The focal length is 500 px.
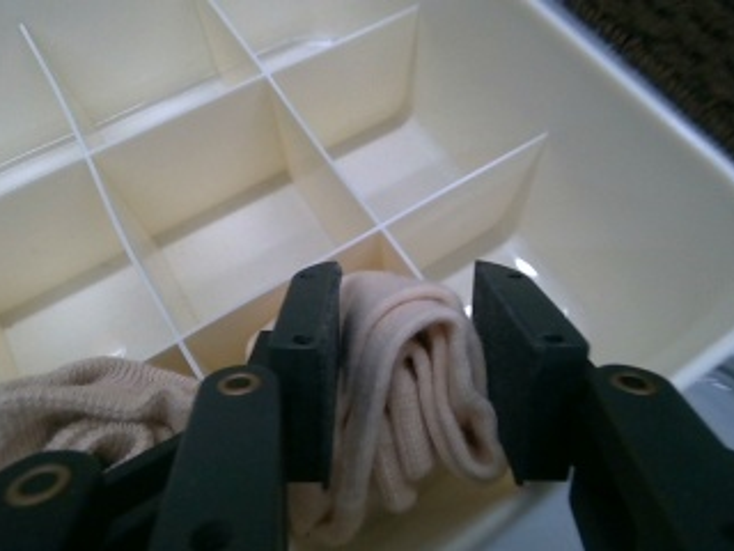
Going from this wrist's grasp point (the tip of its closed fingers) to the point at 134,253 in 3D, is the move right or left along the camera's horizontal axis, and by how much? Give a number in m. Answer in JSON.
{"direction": "left", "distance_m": 0.067}

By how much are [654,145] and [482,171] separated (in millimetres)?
41

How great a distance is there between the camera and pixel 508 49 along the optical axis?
0.14 m

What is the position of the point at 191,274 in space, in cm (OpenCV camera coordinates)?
(-6.1, 0.0, 17.2)

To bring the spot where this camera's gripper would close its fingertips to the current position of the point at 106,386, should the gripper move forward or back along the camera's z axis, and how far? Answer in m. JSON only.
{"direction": "back", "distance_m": 0.033}

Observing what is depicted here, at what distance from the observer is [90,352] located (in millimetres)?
161

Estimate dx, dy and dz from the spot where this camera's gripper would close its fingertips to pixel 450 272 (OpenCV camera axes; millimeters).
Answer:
(22, -9, 61)

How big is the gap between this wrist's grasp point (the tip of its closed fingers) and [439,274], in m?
0.06

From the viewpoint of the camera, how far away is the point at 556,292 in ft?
0.56

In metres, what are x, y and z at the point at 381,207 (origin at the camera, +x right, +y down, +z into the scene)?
(0.005, -0.025, 0.185)

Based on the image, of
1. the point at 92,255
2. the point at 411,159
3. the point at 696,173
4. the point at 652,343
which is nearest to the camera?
the point at 696,173

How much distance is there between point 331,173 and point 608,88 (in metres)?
0.07

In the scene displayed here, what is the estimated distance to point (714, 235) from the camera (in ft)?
0.36

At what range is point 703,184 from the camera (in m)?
0.11

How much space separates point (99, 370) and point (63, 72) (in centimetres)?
14.2

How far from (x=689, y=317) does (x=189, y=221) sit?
6.16 inches

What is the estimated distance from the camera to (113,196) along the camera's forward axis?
14.1cm

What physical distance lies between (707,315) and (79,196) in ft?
0.54

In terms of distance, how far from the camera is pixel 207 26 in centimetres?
18.4

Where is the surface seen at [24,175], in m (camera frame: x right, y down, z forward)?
(-0.132, -0.038, 0.187)

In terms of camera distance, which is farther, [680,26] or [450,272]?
[680,26]

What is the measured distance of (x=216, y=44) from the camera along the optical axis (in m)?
0.19

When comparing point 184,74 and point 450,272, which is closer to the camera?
point 450,272

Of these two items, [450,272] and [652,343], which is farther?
[450,272]

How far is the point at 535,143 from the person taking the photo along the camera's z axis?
144mm

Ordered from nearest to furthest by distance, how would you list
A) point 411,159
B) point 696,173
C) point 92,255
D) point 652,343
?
point 696,173 < point 652,343 < point 92,255 < point 411,159

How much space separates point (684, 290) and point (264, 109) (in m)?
0.13
